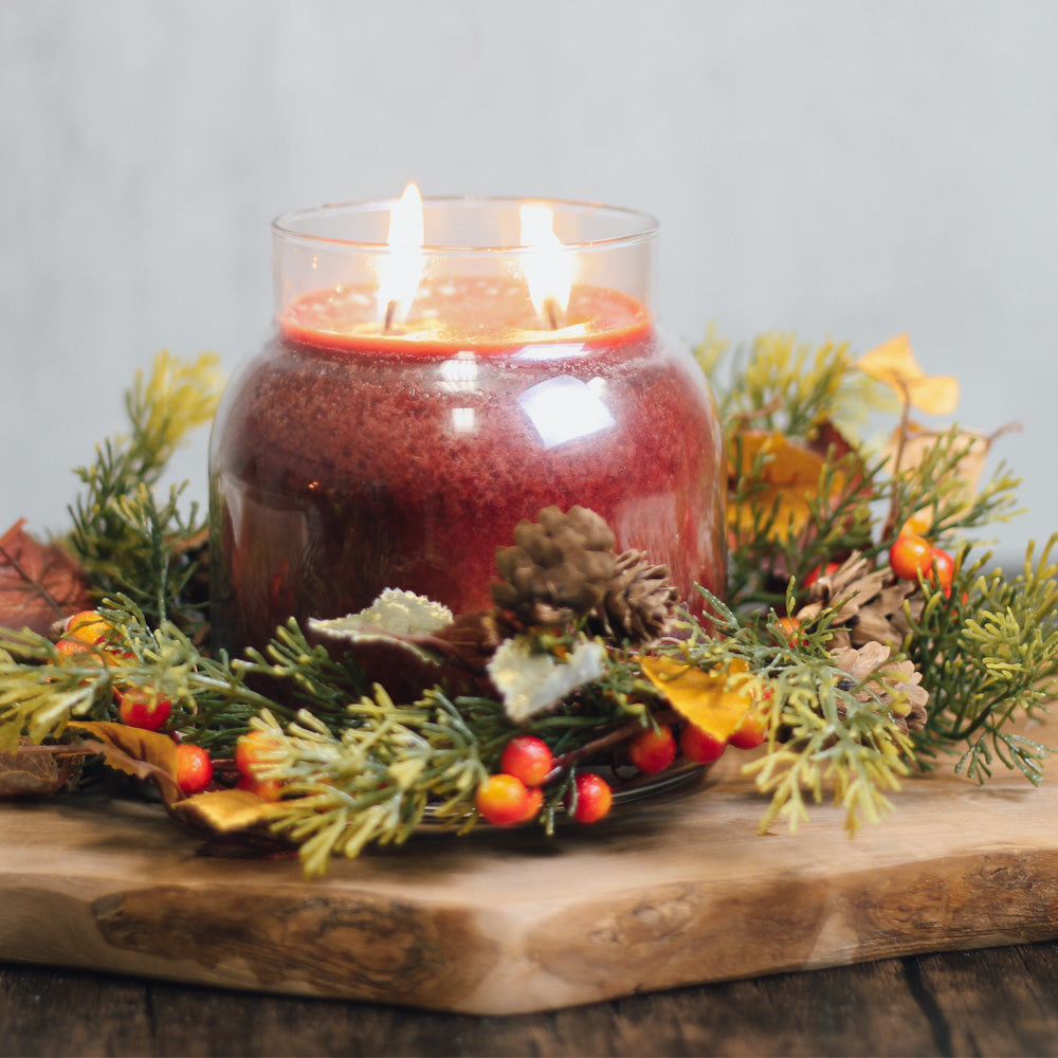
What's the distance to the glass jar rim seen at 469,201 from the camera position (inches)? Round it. 22 in
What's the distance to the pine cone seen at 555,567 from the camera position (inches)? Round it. 17 in
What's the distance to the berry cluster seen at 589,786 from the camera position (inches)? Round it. 18 in
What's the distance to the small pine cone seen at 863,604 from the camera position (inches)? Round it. 20 in
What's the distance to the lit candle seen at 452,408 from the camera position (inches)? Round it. 18 in
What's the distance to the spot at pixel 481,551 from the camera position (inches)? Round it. 18 in
